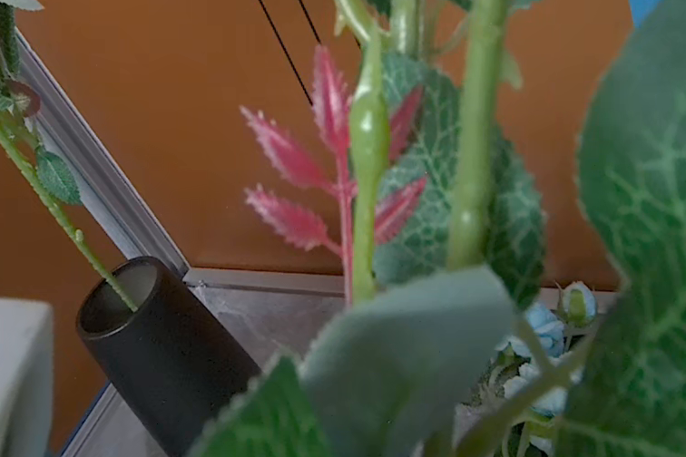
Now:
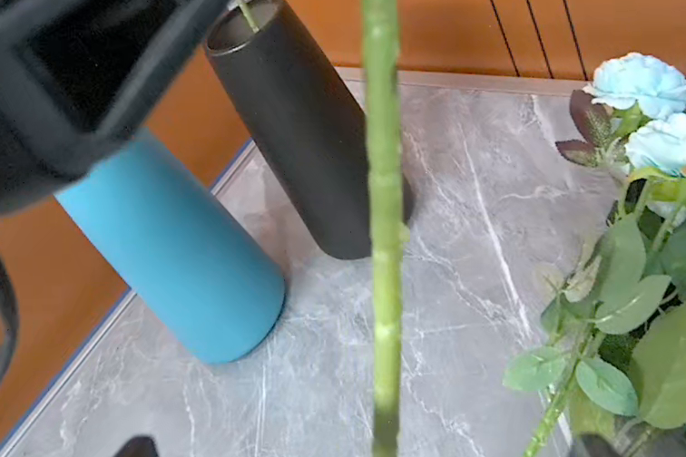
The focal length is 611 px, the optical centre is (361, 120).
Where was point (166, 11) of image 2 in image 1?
moved
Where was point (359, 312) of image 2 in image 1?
out of view
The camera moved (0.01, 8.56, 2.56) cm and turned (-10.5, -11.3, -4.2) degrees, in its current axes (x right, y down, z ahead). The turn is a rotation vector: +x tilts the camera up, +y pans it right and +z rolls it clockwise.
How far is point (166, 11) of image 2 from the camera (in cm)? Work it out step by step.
Same point in image 1: it moved, so can't triangulate
Estimated depth ≈ 5.5 cm
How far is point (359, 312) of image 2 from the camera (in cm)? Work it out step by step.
Same point in image 1: out of view, so can't triangulate
Estimated depth ≈ 49.1 cm
